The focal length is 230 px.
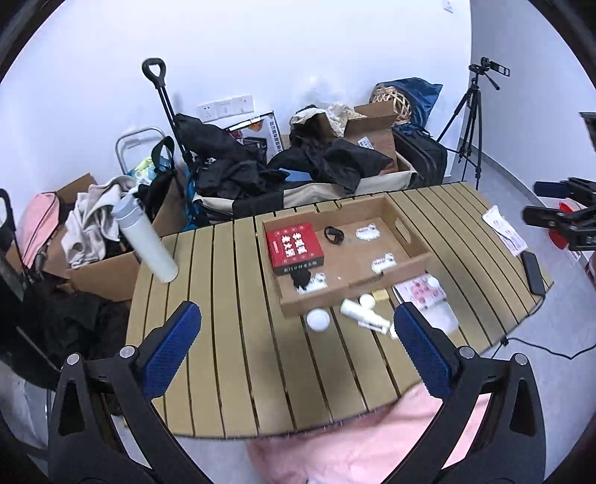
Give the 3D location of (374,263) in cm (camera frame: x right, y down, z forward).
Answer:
(16.9, 5.8, 47.5)

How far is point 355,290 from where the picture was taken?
0.40 metres

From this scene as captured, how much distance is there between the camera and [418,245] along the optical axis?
0.44 m

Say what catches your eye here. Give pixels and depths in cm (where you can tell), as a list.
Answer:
- slatted wooden table (224, 298): 44.7 cm
- shallow cardboard tray (415, 241): 44.3 cm
- coiled black cable (334, 235)
- red box (294, 246): 48.7 cm
- white bottle (147, 238): 39.6 cm
- tripod (473, 123): 85.6 cm

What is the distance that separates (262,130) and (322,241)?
61.6 cm

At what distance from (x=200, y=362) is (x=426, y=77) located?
4.892ft

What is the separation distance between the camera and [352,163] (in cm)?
62.9

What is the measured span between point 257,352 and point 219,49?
41.62 inches

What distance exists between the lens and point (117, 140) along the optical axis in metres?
0.78

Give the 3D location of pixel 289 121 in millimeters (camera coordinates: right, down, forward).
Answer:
(-28, -520, 946)

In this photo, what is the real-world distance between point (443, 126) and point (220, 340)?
1534mm

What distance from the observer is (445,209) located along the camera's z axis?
59.1 centimetres

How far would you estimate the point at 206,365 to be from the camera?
345 millimetres

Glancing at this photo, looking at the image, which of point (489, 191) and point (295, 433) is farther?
point (489, 191)

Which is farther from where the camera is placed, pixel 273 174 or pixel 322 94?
pixel 322 94

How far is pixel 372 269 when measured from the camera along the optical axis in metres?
0.46

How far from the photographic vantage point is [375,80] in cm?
86.6

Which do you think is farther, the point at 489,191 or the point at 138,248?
the point at 489,191
